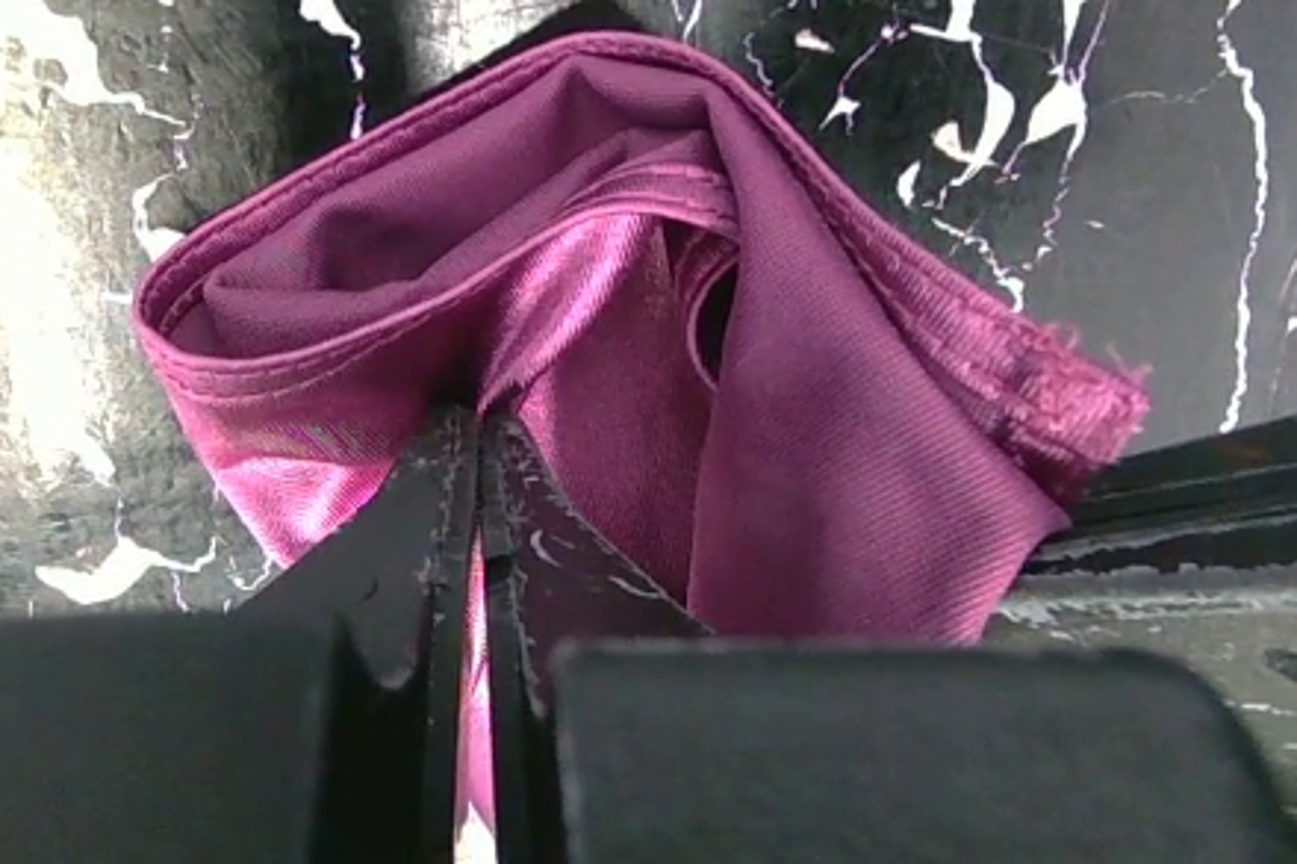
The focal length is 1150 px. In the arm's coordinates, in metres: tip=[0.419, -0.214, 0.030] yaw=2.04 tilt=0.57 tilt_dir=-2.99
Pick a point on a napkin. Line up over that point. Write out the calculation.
Napkin: at (735, 396)
Going straight down, the gripper lands at: (465, 387)
Gap right in the picture ≈ 0.022 m
Gap up in the picture ≈ 0.016 m
Picture right, in the arm's axes = (cos(yaw), sin(yaw)) = (cos(2.04), sin(2.04)) = (-0.452, 0.892)
Picture up, in the arm's axes = (-sin(yaw), cos(yaw)) = (-0.892, -0.452)
Move = gap right · picture right + gap up · picture up = 0.022 · (-0.452, 0.892) + 0.016 · (-0.892, -0.452) = (-0.024, 0.012) m
Target = tip + move = (0.419, -0.214) + (-0.024, 0.012) = (0.395, -0.202) m
Distance to move = √((-0.024)² + 0.012²) = 0.027 m
Already lined up (within 0.02 m)? 0.027 ≥ 0.02, so no
